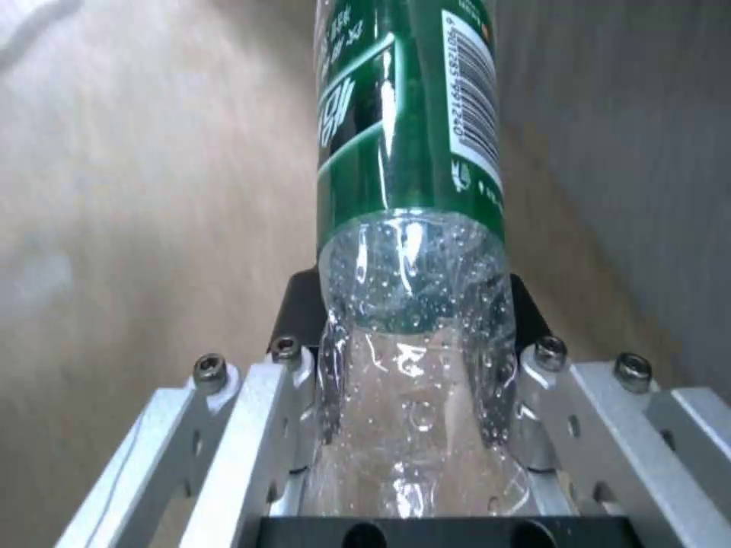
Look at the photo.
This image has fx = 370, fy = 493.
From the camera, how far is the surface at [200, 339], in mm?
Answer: 309
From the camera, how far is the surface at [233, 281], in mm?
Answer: 337
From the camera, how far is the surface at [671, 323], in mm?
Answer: 273
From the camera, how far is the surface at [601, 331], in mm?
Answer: 294
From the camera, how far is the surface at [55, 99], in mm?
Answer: 558
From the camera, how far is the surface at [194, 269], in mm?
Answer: 348
